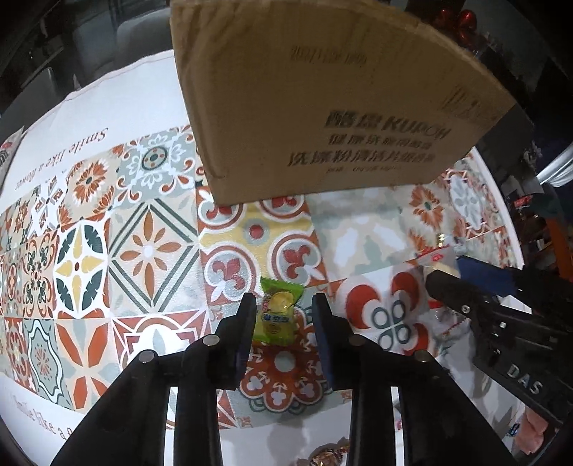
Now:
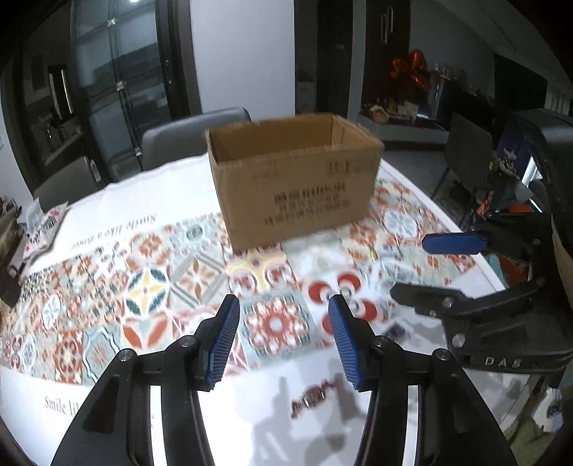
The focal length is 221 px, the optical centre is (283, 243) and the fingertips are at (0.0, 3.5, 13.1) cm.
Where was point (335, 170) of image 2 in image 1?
[454, 105]
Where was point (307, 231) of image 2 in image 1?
[354, 185]
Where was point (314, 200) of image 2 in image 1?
[396, 140]
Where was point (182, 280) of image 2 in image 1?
[125, 252]
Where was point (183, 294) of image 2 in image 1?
[127, 282]
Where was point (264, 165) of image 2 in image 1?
[338, 22]
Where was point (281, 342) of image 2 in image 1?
[291, 389]
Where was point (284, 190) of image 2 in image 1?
[356, 109]
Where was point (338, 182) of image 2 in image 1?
[445, 126]
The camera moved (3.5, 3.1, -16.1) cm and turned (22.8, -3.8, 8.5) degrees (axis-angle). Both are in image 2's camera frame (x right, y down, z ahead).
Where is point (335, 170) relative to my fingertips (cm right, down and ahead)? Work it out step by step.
Match in image 1: (454, 105)
Lens distortion: too large to triangulate
Depth by eye ≈ 27.0 cm
Right of the camera ≈ 6.7 cm
Down from the camera ≈ -9.5 cm
Offset = (right, down, depth) − fingertips = (6.7, -9.5, 27.0) − (0.0, 3.5, 13.1) = (6.7, -13.0, 13.9) cm
Between the fingers? no
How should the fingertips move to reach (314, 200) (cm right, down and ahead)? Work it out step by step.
Match in image 1: (396, 140)
Lens distortion: too large to triangulate
Depth by eye ≈ 29.8 cm
Right of the camera ≈ 4.2 cm
Down from the camera ≈ -6.0 cm
Offset = (right, down, depth) − fingertips = (4.2, -6.0, 29.8) − (0.0, 3.5, 13.1) = (4.2, -9.5, 16.7) cm
Between the fingers? no
